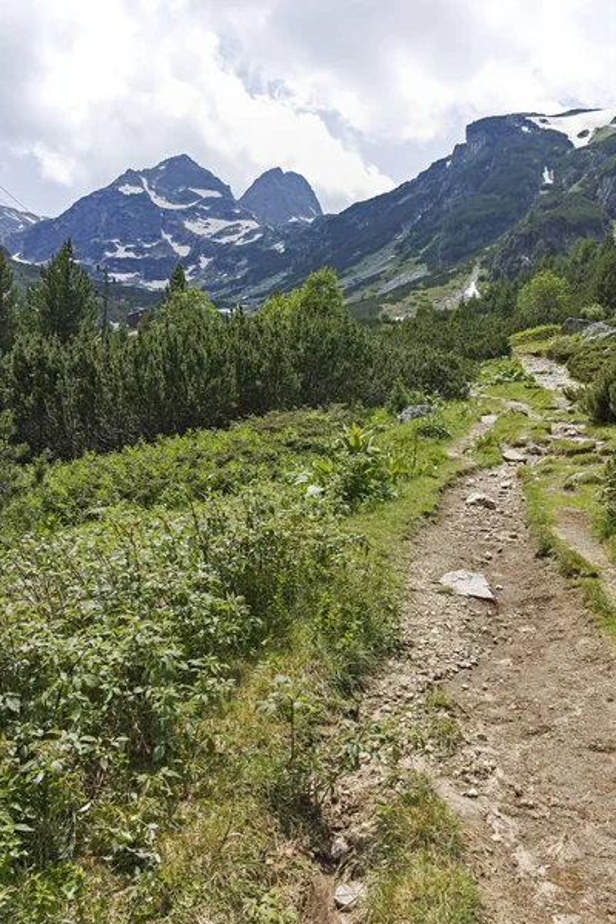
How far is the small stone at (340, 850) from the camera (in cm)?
394.1
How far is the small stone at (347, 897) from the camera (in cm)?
355.3
